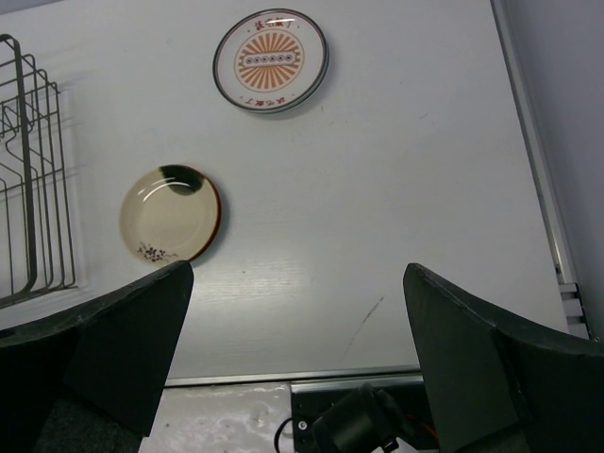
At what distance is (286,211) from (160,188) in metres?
0.205

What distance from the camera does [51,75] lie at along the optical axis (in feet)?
2.184

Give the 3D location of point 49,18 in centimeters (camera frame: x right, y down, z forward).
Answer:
(-49.8, -39.2, 69.9)

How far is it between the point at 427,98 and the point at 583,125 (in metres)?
0.195

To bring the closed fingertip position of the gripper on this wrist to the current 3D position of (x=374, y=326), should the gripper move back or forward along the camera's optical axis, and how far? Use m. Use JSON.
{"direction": "forward", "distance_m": 0.324}

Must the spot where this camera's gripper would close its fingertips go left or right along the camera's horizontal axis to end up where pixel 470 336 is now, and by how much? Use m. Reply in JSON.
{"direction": "right", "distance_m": 0.044}

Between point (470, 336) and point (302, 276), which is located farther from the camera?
point (302, 276)

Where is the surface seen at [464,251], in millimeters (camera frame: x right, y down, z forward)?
(198, 35, 473)

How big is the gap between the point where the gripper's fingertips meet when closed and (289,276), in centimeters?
36.2

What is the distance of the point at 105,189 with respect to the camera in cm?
59.1

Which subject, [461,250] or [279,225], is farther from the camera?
[279,225]

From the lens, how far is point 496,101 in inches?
20.11

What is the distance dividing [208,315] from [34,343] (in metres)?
0.466

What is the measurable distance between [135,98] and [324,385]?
54.4 cm

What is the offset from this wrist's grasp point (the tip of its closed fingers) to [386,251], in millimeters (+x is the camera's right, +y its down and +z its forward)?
(107, 18, 342)

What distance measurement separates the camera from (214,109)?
58.9 centimetres

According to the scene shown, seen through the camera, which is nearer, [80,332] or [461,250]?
[80,332]

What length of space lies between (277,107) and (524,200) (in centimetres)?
36.5

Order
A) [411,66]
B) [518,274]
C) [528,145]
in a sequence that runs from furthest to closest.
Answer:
[411,66]
[528,145]
[518,274]

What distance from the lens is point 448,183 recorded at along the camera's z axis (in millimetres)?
497

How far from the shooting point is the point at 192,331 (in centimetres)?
51.4

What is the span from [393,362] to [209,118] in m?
0.448

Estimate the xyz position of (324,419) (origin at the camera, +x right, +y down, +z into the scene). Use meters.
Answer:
(0.014, 0.194, 0.364)

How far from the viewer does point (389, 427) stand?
0.315 m

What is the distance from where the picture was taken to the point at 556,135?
49.1 cm

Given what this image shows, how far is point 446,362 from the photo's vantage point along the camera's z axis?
0.337 ft

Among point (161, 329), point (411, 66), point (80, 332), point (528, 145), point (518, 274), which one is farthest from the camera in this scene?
point (411, 66)
